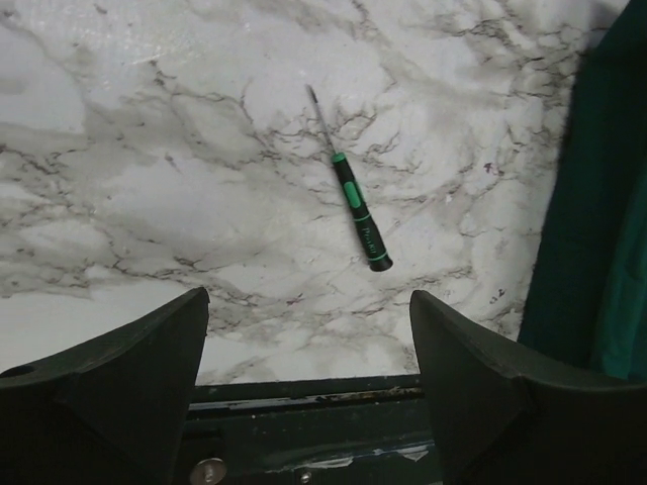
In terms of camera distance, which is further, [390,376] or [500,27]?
[390,376]

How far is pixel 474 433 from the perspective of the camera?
0.085 metres

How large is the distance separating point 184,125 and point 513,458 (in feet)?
0.776

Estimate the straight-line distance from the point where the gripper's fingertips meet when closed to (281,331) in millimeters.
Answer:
178

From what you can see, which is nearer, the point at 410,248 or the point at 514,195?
the point at 410,248

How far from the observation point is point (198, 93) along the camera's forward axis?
23.7cm

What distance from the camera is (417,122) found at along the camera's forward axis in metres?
0.300

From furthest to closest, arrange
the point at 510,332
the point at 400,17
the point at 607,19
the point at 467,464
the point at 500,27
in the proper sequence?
the point at 510,332 → the point at 607,19 → the point at 500,27 → the point at 400,17 → the point at 467,464

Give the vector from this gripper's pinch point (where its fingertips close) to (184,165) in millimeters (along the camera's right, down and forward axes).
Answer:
(-83, -71, 99)

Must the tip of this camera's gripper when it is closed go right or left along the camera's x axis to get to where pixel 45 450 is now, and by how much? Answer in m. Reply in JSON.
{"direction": "left", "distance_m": 0.039}

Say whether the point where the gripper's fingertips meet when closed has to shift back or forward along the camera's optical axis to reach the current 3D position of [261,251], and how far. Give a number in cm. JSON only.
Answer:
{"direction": "forward", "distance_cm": 13.9}

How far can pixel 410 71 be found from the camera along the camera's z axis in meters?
0.283

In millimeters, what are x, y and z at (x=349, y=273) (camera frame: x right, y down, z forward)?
(18, 21, 323)

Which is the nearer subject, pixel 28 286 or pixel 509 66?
pixel 28 286

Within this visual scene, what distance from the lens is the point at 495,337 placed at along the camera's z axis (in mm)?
96

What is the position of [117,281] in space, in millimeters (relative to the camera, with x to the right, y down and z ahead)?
(-136, 22, 257)

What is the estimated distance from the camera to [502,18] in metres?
0.296

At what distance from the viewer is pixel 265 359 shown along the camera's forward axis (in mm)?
321

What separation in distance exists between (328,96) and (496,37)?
146 mm

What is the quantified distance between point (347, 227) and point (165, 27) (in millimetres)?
176

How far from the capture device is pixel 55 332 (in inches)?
9.96

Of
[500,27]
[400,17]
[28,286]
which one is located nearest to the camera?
[28,286]

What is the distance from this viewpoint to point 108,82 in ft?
0.716

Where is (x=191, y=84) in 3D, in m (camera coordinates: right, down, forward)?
(-0.080, -0.097, 0.234)

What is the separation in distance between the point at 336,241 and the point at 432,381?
0.195 meters

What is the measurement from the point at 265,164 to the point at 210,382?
0.174 meters

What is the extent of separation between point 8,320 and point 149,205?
0.110 m
